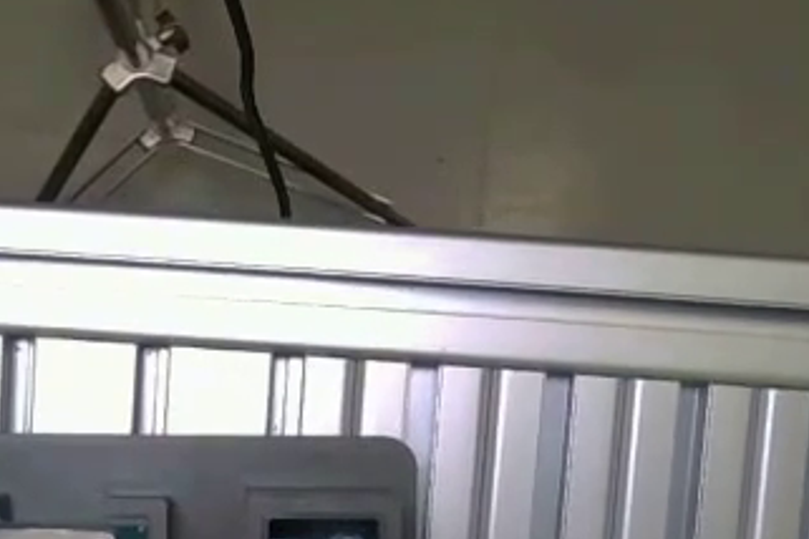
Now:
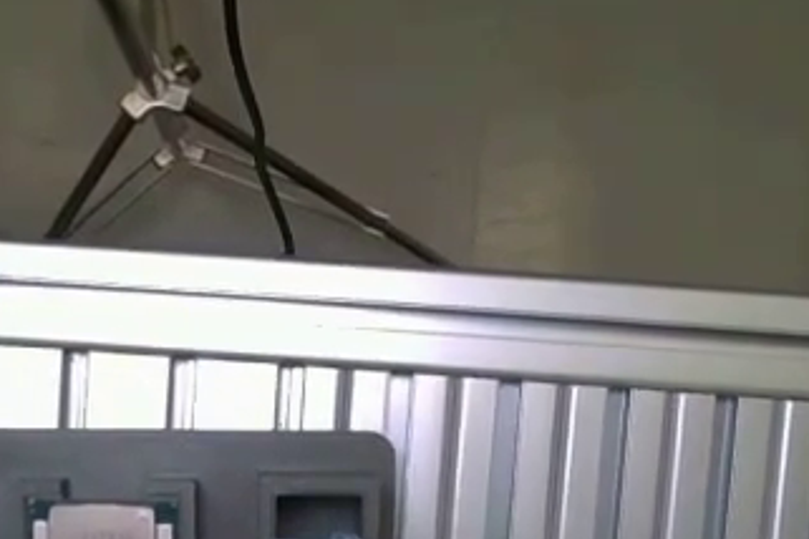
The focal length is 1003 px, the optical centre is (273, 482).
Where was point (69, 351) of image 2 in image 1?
[12, 337]
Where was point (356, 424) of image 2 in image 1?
[369, 428]
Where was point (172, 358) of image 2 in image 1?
[140, 347]
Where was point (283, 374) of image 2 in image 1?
[277, 366]
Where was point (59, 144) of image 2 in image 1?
[40, 128]
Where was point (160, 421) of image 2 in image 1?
[124, 425]
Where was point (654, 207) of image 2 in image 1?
[672, 195]
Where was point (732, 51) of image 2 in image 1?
[755, 29]
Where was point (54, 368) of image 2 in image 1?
out of view
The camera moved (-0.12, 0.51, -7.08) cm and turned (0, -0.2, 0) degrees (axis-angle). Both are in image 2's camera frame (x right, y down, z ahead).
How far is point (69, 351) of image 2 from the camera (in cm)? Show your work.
Match in image 1: (12, 337)
Lens distortion: small
Corrected for the turn = (12, 337) rotated by (0, 0.2, 0) degrees = (16, 337)
Shift in x = 16 - 69 = -53 px
Pixels from centre = 16 - 273 = -257 px
Depth = (focal length × move right - pixels from centre × move ahead) / shift = (1003 × (-0.12) - (-257) × (-7.08)) / (-53) = (-120.36 - 1819.56) / (-53) = -1939.92 / (-53) = 36.6 cm
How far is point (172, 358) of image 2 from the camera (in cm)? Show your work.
Match in image 1: (140, 347)
Lens distortion: small
Corrected for the turn = (140, 347) rotated by (0, 0.2, 0) degrees = (144, 347)
Shift in x = 144 - 172 = -28 px
Pixels from centre = 144 - 273 = -129 px
Depth = (focal length × move right - pixels from centre × move ahead) / shift = (1003 × (-0.12) - (-129) × (-7.08)) / (-28) = (-120.36 - 913.32) / (-28) = -1033.68 / (-28) = 36.9 cm
